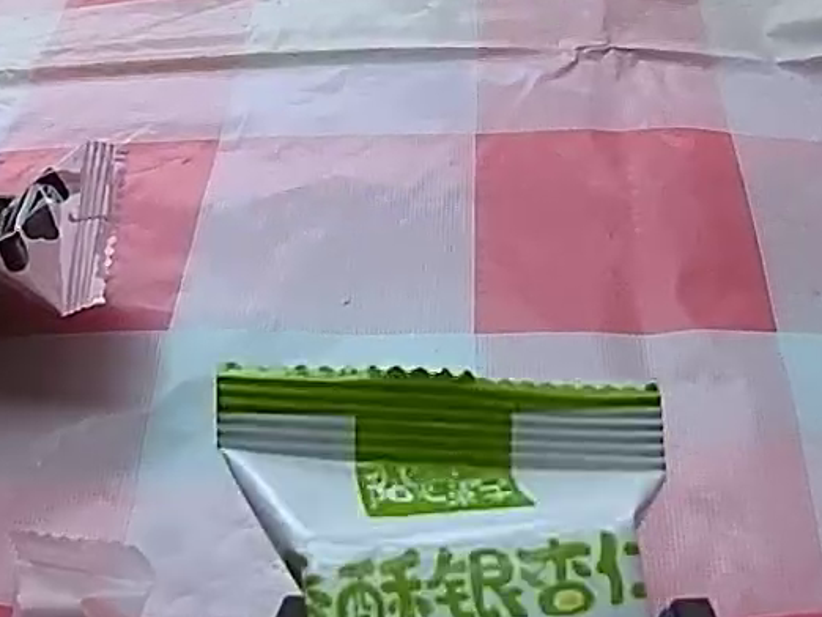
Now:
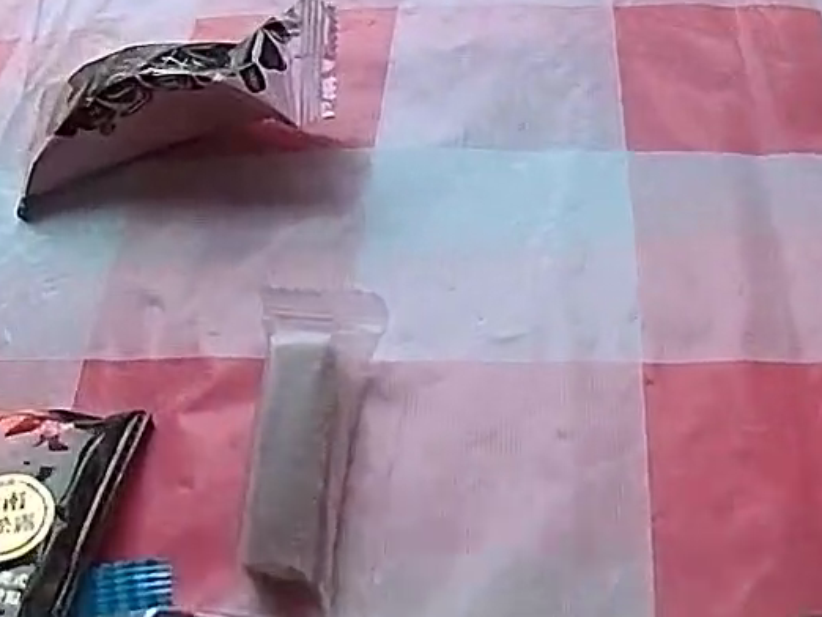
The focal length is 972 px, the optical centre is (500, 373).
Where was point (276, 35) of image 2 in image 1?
[51, 192]
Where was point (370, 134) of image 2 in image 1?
[166, 310]
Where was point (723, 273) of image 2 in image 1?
hidden
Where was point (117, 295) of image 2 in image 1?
out of view
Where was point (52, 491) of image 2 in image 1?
out of view
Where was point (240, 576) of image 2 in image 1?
out of view
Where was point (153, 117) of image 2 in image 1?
out of view
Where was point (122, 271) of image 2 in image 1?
out of view
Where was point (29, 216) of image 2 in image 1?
out of view
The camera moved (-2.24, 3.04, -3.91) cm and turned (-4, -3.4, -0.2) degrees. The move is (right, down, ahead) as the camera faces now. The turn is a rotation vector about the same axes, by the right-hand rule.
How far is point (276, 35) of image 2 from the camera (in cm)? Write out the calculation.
Match in image 1: (51, 192)
Lens distortion: too large to triangulate
Depth by eye: about 20.2 cm
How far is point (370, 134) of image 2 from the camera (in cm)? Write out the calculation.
Match in image 1: (166, 310)
Lens distortion: too large to triangulate
Depth by eye: about 21.5 cm
